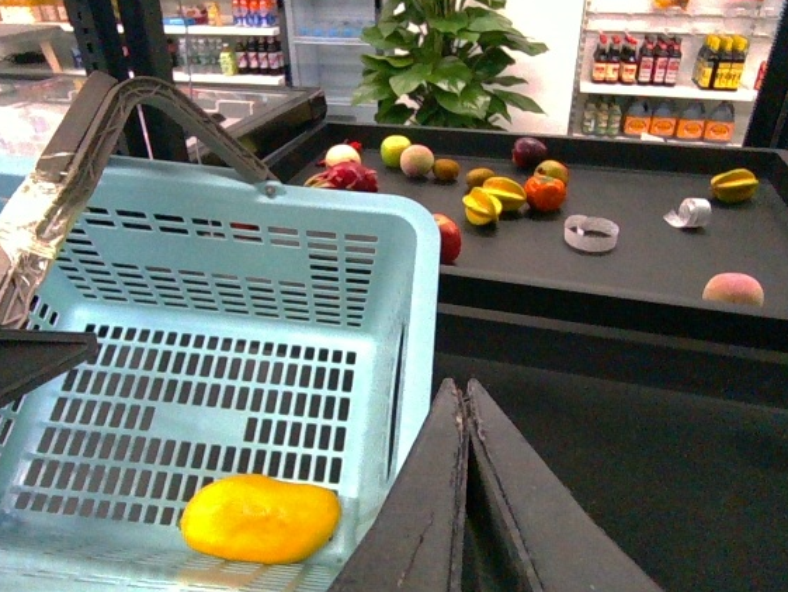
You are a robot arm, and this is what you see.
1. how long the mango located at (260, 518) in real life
Estimated 12 cm.
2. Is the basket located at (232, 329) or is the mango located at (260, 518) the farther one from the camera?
That's the basket.
